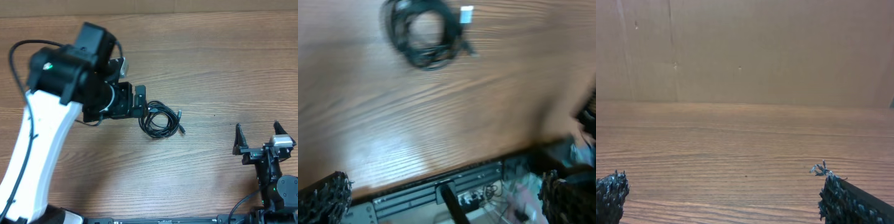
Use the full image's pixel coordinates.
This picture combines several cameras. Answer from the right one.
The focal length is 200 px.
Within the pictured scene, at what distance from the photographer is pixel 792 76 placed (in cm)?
61.0

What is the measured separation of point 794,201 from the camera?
31.2cm

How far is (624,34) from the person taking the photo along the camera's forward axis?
53.9 centimetres

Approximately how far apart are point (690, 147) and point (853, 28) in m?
0.521

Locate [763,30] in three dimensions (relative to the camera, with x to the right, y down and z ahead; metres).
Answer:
(0.050, -0.222, 0.553)

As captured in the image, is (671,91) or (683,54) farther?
(671,91)

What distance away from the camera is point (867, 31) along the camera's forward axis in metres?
0.566

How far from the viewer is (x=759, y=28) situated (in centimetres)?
55.0

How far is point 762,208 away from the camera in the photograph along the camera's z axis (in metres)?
0.296

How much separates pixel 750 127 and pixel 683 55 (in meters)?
0.286

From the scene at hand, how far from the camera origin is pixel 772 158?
0.401 metres

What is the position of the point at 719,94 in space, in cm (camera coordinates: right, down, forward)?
(-8.0, -5.3, 62.6)

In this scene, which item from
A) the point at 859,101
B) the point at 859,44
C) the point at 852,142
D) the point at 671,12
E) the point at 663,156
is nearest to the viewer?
the point at 663,156

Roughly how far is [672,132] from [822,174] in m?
0.327

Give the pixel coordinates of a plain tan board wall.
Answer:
(778, 50)

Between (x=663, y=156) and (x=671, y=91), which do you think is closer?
(x=663, y=156)

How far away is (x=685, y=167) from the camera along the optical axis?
1.189 feet

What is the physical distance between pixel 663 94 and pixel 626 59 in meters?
0.146
